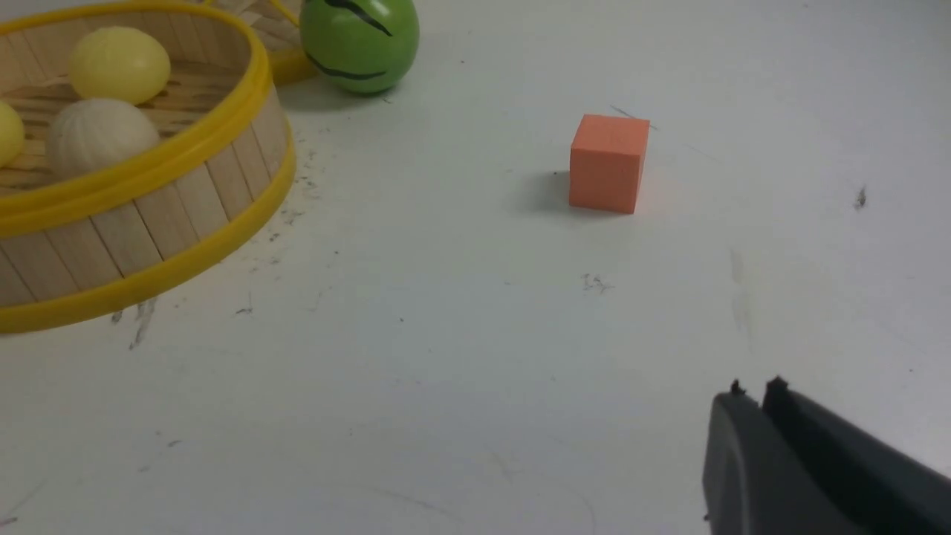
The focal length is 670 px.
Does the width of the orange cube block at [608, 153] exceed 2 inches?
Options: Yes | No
No
